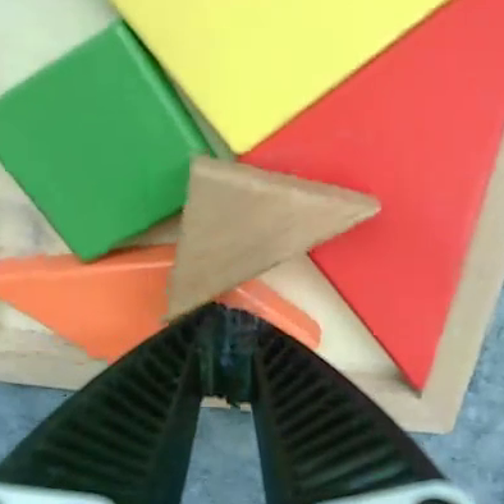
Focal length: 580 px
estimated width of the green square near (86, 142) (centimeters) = 3.5
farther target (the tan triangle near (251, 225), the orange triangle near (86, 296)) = orange triangle
